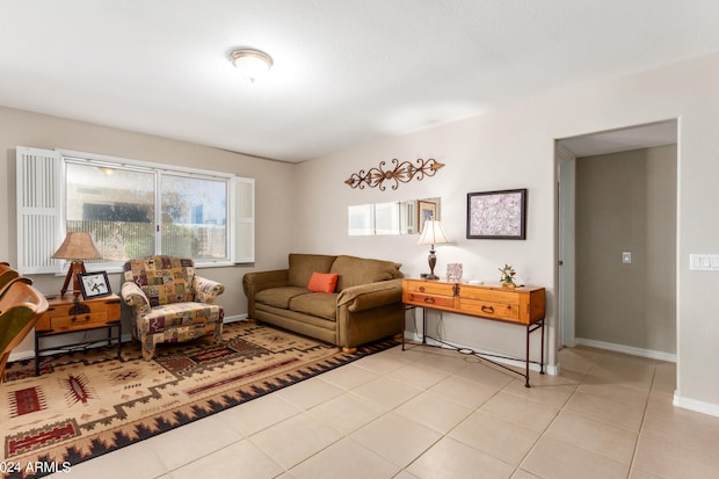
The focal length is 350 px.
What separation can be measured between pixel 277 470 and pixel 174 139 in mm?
4188

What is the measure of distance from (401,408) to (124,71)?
10.8ft

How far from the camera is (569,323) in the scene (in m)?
3.95

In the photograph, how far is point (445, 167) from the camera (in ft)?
12.8

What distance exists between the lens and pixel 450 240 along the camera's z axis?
12.6ft

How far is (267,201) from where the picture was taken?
5.55m

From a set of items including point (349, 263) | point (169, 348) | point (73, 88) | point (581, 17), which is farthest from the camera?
point (349, 263)

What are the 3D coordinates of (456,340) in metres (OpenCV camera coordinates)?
(1.07, 1.11, 3.80)

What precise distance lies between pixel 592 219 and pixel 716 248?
1729 mm

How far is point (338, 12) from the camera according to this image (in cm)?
201

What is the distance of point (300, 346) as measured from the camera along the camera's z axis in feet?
12.7

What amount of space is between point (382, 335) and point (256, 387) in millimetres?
1599

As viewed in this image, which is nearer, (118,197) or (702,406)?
(702,406)

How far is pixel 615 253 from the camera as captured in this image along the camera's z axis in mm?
3891

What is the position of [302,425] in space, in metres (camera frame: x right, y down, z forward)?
(-0.37, 1.21, 2.24)

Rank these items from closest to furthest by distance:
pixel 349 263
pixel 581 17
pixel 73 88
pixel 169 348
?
pixel 581 17, pixel 73 88, pixel 169 348, pixel 349 263

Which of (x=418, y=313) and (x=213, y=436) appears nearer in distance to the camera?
(x=213, y=436)

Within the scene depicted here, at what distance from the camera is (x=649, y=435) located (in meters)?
2.12

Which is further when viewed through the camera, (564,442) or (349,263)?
(349,263)

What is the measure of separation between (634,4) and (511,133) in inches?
58.5

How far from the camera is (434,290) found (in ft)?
11.4

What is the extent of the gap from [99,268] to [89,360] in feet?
3.49

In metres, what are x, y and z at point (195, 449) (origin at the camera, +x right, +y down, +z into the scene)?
(-0.94, 1.20, 1.97)
